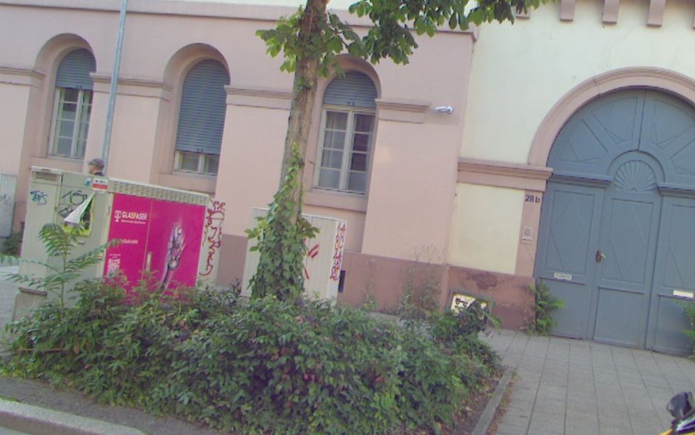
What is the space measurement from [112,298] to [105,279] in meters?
0.18

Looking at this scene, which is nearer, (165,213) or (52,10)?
(165,213)

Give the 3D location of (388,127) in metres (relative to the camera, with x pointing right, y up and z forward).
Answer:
(0.66, 1.37, 11.31)

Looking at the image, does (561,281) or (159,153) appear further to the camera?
(159,153)

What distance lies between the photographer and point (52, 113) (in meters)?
13.9

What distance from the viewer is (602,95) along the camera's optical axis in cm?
1073

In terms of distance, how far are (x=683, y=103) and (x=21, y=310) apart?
9.47 meters

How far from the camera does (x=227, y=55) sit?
40.3ft

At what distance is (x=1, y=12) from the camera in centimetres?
1382

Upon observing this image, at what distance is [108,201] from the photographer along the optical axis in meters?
6.49

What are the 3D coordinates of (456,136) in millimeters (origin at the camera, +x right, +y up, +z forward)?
(1716, 1210, 10965)

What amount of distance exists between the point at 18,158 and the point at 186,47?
3.78 metres

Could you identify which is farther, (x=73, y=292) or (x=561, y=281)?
(x=561, y=281)

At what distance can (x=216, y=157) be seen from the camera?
42.2 feet

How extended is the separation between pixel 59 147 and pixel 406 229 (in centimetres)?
717

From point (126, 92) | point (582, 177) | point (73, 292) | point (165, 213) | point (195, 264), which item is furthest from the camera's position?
point (126, 92)

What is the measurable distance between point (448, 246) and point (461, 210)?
0.62 m

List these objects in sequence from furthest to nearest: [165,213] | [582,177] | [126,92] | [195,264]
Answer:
1. [126,92]
2. [582,177]
3. [195,264]
4. [165,213]

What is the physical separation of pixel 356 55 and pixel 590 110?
6.14 meters

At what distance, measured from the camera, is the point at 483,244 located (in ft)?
36.6

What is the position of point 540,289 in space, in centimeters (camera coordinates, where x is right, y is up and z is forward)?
(307, -110, 1098)

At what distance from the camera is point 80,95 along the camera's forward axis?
1379 cm

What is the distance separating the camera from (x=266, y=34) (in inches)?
223
